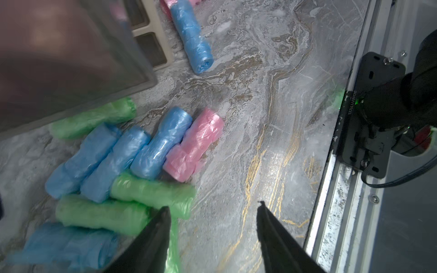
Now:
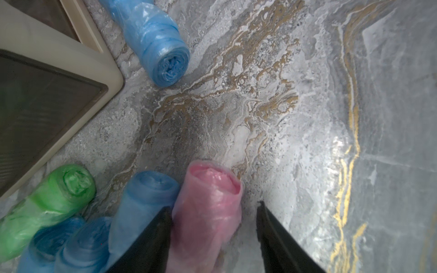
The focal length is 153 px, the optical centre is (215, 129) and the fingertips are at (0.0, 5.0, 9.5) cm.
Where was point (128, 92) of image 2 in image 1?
[171, 69]
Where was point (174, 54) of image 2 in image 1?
[208, 60]
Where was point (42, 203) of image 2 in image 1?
[117, 106]
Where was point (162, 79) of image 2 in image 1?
[197, 69]
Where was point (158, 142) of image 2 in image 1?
[183, 99]
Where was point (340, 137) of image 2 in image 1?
[264, 116]
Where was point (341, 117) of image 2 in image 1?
[266, 108]
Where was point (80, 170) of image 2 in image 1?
[132, 100]
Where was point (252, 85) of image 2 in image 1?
[235, 86]
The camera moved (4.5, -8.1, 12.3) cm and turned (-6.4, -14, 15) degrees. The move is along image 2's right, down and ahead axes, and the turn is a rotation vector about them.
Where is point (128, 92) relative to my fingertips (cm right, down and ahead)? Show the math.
In image 1: (171, 69)
Lens distortion: small
Without the rotation = (171, 69) rotated by (6.4, 14, -15) degrees = (192, 61)
Shift in x = 192 - 128 = 64 px
Pixels from centre = 192 - 215 = -23 px
Depth = (focal length * move right - pixels from centre * move ahead) / shift = (153 * 4.5 - (-23) * 12.3) / 64 = (688.5 - (-282.9)) / 64 = 971.4 / 64 = 15.2 cm
Right of the camera ~ -8.6 cm
Down from the camera ~ -3.4 cm
From the fingertips = (right, down, depth) - fingertips = (-8.6, -3.4, 15.2) - (0.0, 5.0, 9.5) = (-8.6, -8.4, 5.7) cm
Between the fingers? no
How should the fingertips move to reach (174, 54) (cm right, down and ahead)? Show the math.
In image 1: (208, 60)
Lens distortion: small
Without the rotation = (208, 60) rotated by (6.4, 14, -15) degrees = (225, 38)
Shift in x = 225 - 174 = 51 px
Pixels from centre = 225 - 215 = 10 px
Depth = (focal length * move right - pixels from centre * move ahead) / shift = (153 * 4.5 - 10 * 12.3) / 51 = (688.5 - 123) / 51 = 565.5 / 51 = 11.1 cm
Right of the camera ~ -3.0 cm
Down from the camera ~ -5.1 cm
From the fingertips = (right, down, depth) - fingertips = (-3.0, -5.1, 11.1) - (0.0, 5.0, 9.5) = (-3.0, -10.1, 1.6) cm
Between the fingers? no
